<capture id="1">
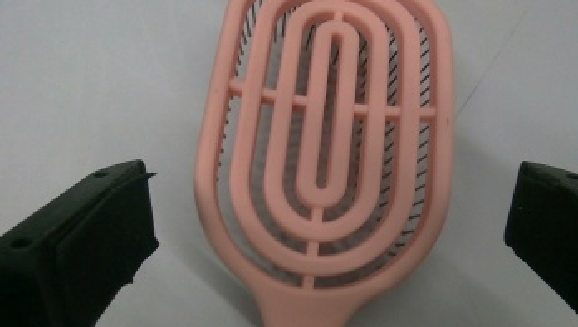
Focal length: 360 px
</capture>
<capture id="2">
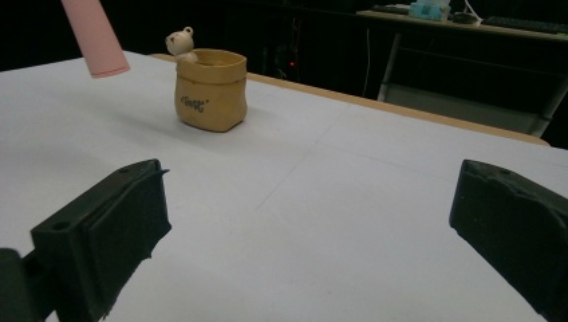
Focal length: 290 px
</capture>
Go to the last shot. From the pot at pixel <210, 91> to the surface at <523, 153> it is 36.5 cm.
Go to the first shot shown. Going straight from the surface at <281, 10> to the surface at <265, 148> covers 5.0 cm.
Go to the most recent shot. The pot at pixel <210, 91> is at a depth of 30.7 cm.
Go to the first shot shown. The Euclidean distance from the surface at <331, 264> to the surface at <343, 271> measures 0.4 cm.
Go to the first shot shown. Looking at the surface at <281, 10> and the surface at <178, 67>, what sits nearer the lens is the surface at <281, 10>.
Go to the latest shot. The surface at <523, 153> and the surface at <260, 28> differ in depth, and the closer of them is the surface at <523, 153>.
